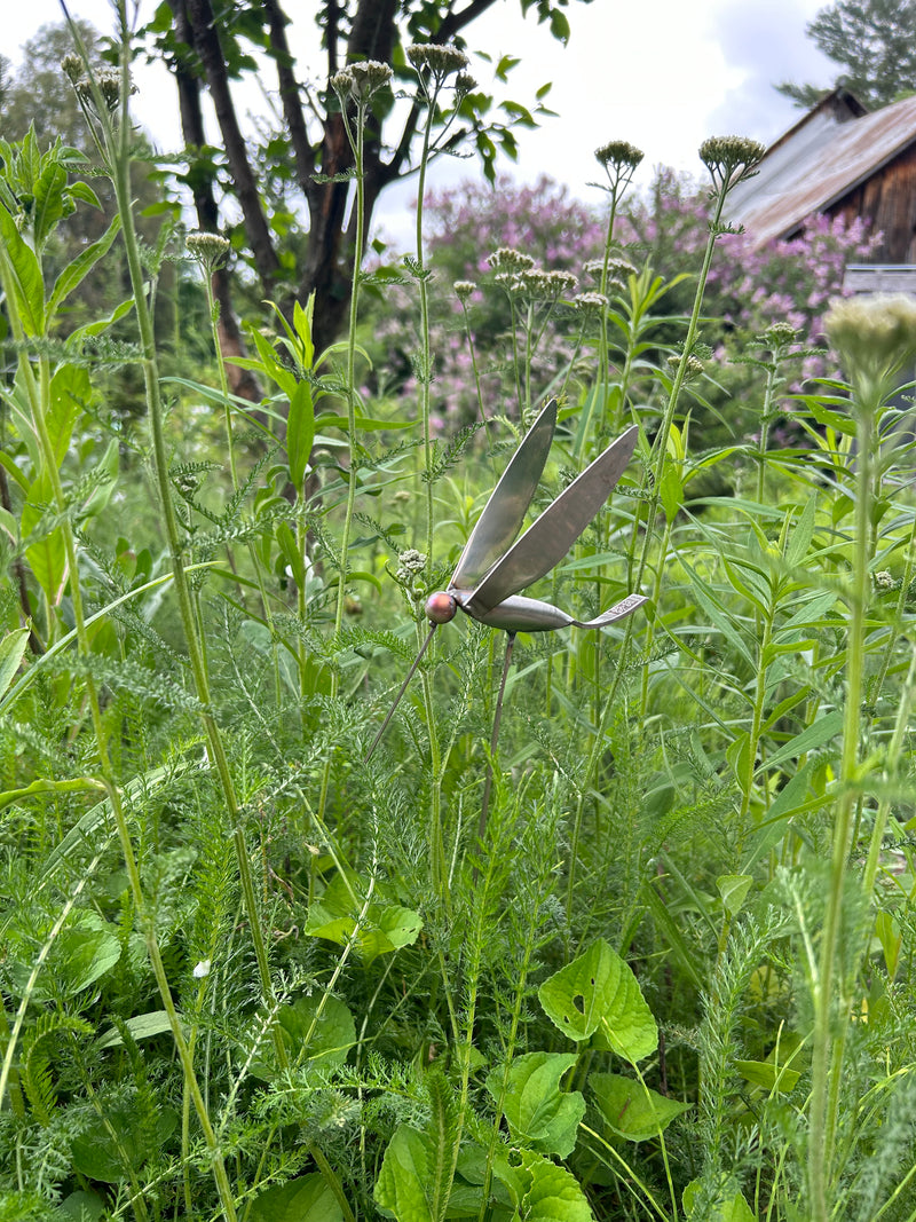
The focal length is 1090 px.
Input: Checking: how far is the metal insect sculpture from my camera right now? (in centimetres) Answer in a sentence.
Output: The metal insect sculpture has a depth from the camera of 52.6 cm.
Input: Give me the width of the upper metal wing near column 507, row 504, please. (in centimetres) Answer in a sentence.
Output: Side to side, the width of the upper metal wing near column 507, row 504 is about 2.1 cm.
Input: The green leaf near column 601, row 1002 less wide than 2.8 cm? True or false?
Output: false
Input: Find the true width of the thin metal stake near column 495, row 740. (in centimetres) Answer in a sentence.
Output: A gripper closing on the thin metal stake near column 495, row 740 needs an opening of about 0.4 cm.
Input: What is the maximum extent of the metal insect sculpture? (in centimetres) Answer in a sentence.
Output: Based on the photo, the length of the metal insect sculpture is estimated at 21.1 cm.
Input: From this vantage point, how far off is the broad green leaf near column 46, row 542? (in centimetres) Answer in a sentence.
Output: The broad green leaf near column 46, row 542 is at a depth of 57.5 cm.
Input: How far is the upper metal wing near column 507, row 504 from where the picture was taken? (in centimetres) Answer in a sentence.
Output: From where the picture was taken, the upper metal wing near column 507, row 504 is about 57.7 cm away.
